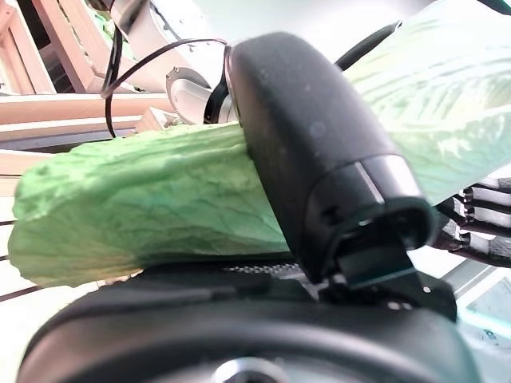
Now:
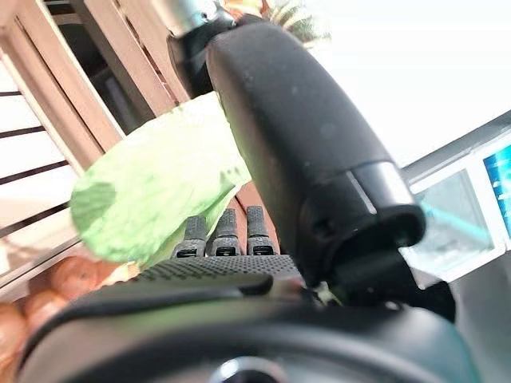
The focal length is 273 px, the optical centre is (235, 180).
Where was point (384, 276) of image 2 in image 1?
on the gripper
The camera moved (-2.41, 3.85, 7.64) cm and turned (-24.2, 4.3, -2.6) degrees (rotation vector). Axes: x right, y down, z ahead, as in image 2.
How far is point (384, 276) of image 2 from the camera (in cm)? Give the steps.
Match in image 1: it moves with the camera, so can't triangulate
Estimated depth ≈ 6.2 cm
